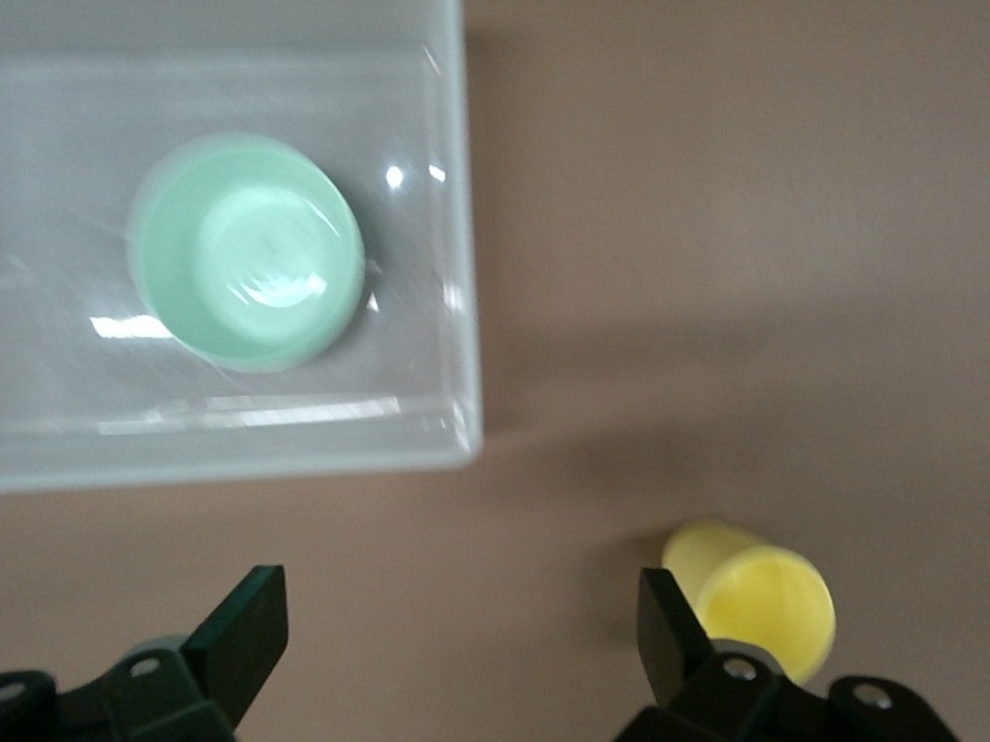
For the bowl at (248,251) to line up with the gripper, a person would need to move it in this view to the right.
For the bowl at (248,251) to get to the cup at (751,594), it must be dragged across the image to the right.
